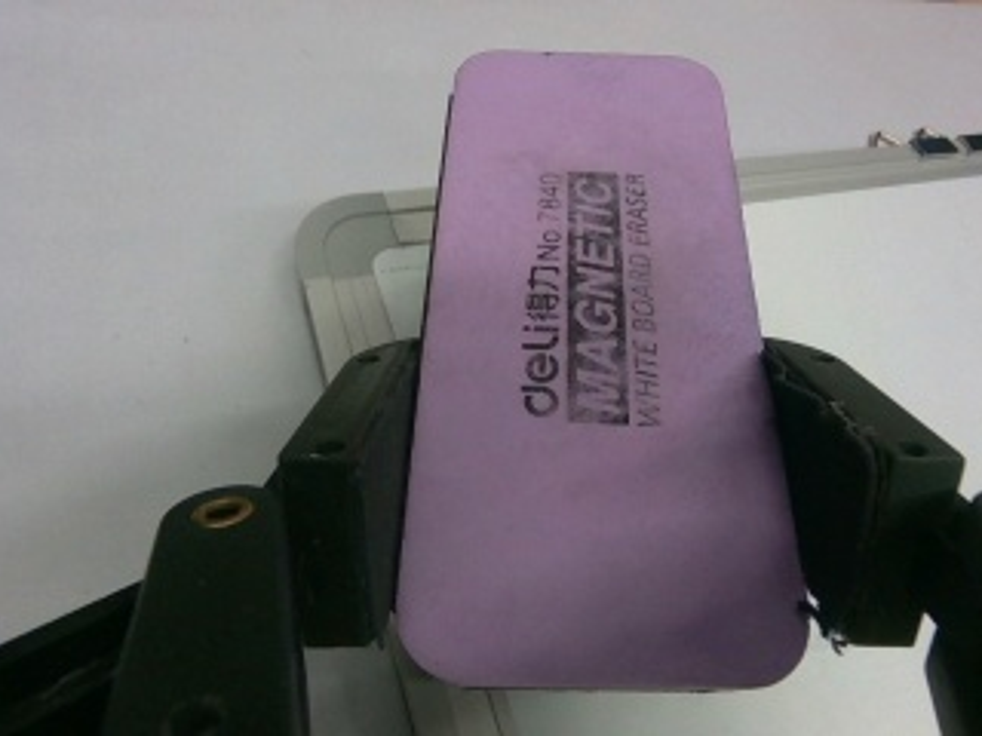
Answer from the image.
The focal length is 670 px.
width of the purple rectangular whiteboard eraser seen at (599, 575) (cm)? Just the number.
4.6
